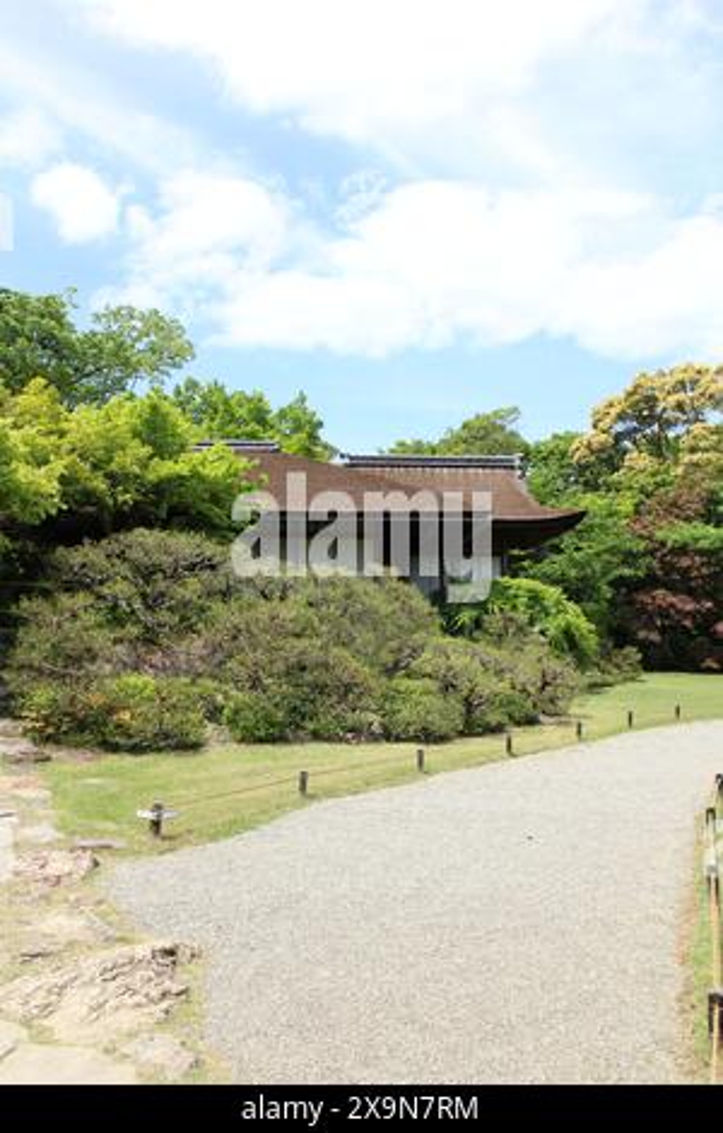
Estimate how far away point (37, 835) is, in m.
7.43
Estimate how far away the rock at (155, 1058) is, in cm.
392.4
